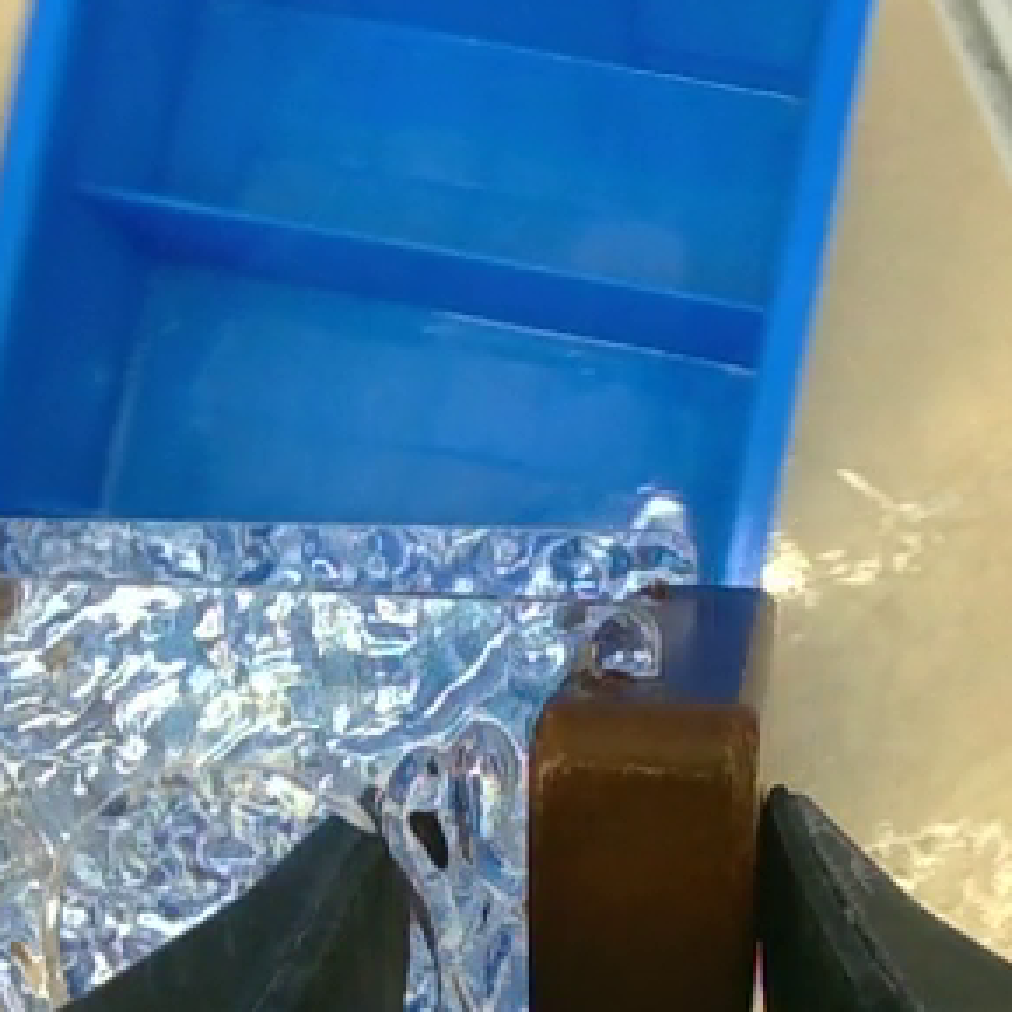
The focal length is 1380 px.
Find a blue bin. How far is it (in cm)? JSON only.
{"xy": [425, 152], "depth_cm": 40.7}
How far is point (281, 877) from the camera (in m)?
0.11
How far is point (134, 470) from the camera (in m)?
0.41
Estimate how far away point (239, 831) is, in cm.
13.5
